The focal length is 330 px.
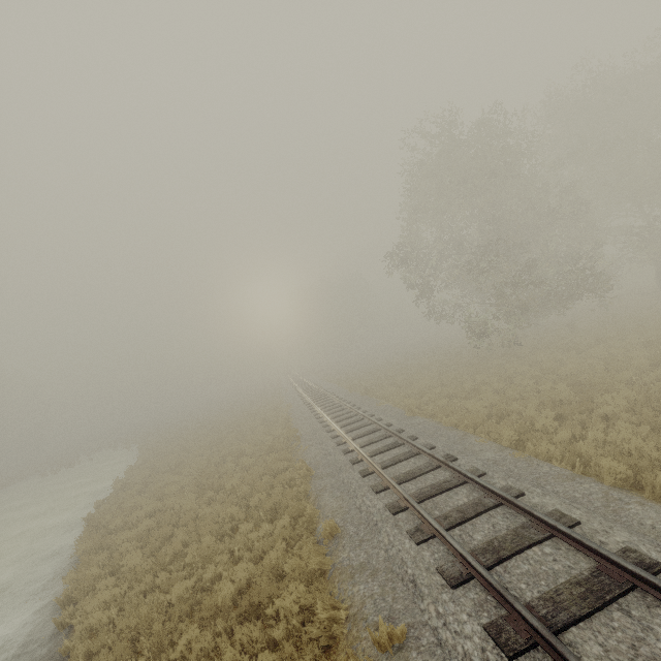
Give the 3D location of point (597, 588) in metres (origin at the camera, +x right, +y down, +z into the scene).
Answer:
(3.49, 3.37, 4.32)

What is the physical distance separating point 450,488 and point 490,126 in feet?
76.6

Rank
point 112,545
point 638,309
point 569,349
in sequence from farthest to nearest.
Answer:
point 638,309, point 569,349, point 112,545

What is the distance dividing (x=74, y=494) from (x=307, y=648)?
27921 mm

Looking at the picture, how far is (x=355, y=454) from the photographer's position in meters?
11.9

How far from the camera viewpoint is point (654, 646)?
3572 mm

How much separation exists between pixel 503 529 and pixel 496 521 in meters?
0.28

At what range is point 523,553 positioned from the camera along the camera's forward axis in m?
5.32

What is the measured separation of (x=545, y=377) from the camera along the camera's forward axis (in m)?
15.1

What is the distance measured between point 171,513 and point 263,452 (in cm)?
542

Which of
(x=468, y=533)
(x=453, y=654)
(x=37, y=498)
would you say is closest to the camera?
(x=453, y=654)

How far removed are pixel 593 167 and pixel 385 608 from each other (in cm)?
3066

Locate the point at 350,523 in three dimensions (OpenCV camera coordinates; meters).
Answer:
(0.49, 4.64, 7.96)

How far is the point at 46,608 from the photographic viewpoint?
376 inches

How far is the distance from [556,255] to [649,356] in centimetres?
1354

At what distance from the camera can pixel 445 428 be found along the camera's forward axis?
12.3m

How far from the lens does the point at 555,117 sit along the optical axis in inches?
989

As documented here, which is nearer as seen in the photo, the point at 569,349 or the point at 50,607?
the point at 50,607

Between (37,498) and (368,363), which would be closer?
(37,498)

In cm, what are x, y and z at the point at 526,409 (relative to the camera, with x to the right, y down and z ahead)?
(727, 293, 1227)

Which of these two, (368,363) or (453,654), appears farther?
(368,363)

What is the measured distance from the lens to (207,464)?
704 inches
